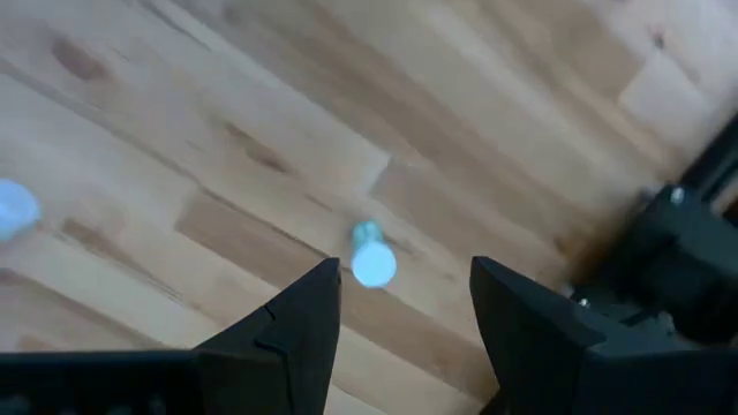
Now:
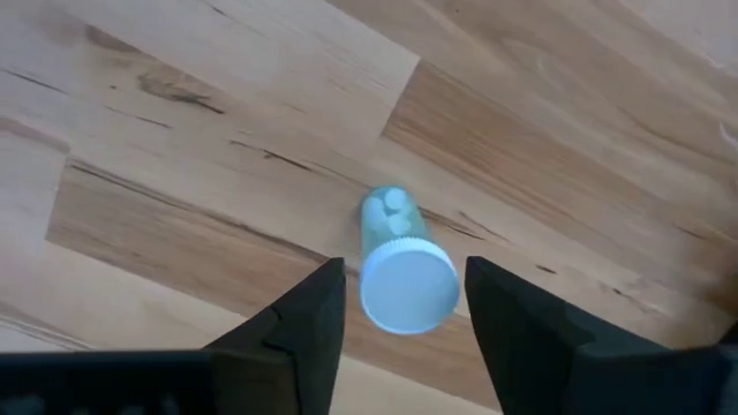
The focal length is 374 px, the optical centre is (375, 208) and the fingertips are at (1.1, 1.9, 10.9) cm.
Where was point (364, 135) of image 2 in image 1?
[359, 193]
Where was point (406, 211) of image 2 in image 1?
[376, 235]
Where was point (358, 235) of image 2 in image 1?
[348, 246]
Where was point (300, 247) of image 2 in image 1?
[316, 249]
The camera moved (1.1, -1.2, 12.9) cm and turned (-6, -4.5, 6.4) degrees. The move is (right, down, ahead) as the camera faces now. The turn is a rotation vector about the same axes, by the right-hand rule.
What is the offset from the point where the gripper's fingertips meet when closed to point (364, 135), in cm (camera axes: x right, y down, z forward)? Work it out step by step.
In image 1: (359, 193)
Lens distortion: small, but the parallax is too slight for a reliable depth
Depth by eye ≈ 14.6 cm
Right of the camera = (x − centre x) × depth / focal length = (364 − 375) × 14.6 / 374 = -0.4 cm
Down from the camera = (y − centre y) × depth / focal length = (135 − 208) × 14.6 / 374 = -2.8 cm
Offset = (right, down, depth) − fingertips = (-0.4, -2.8, 14.6) − (1.1, 1.9, 10.9) = (-1.5, -4.7, 3.7) cm
Between the fingers? no
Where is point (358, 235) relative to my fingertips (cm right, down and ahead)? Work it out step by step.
In image 1: (348, 246)
Lens distortion: small
With the camera's turn undone = (348, 246) rotated by (6, 4.5, -6.4) degrees = (380, 208)
Shift in y = 208 − 235 = -27 px
Pixels from centre = 208 − 208 = 0 px
Depth = (focal length × move down − pixels from centre × move ahead) / shift = (374 × (-1.2) − 0 × 12.9) / (-27) = (-448.8 − 0) / (-27) = -448.8 / (-27) = 16.6 cm
Right of the camera = (x − centre x) × depth / focal length = (358 − 375) × 16.6 / 374 = -0.8 cm
Down from the camera = (y − centre y) × depth / focal length = (235 − 208) × 16.6 / 374 = 1.2 cm
Offset = (right, down, depth) − fingertips = (-0.8, 1.2, 16.6) − (1.1, 1.9, 10.9) = (-1.9, -0.7, 5.7) cm
Between the fingers? no
